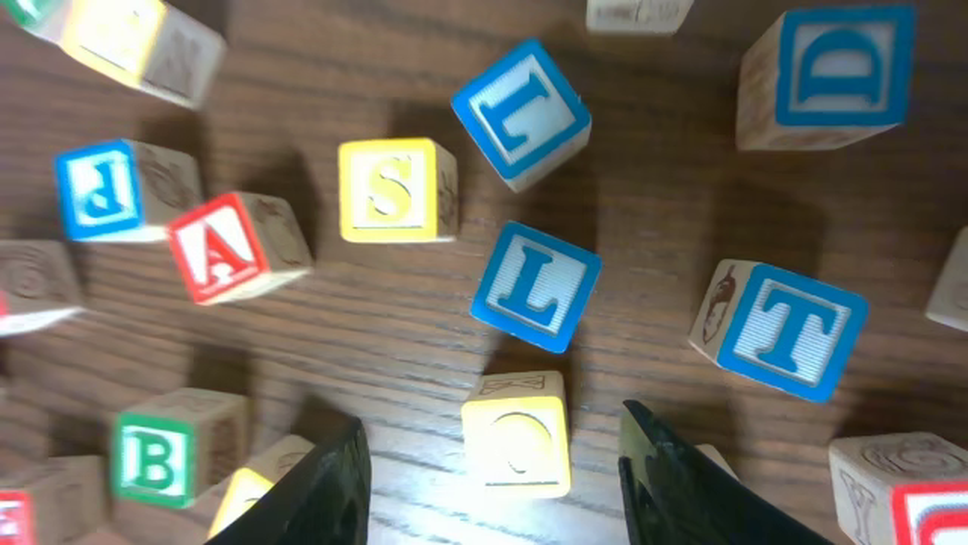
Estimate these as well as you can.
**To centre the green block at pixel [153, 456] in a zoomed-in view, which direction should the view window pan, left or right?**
left

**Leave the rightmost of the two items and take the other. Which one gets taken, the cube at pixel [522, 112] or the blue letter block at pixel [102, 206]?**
the blue letter block

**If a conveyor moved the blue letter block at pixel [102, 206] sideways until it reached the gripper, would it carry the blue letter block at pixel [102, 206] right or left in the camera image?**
right

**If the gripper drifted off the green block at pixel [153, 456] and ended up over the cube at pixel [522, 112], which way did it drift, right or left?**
right

